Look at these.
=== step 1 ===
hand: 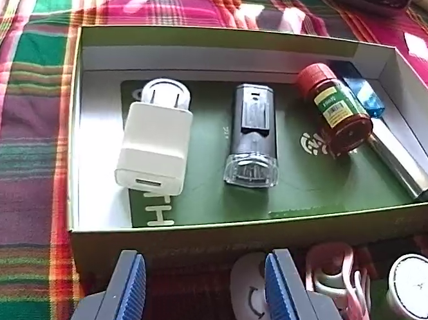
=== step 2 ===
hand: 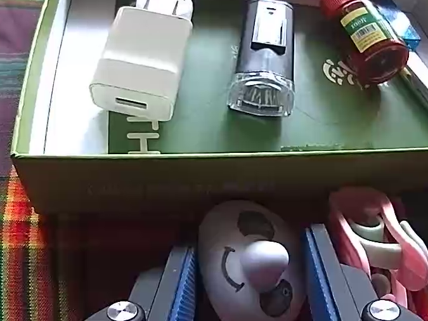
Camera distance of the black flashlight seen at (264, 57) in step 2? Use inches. about 6.4 in
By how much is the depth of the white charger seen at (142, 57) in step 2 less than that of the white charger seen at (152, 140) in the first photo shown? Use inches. 1.8 in
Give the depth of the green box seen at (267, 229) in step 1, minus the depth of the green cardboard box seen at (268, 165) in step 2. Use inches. 1.6 in
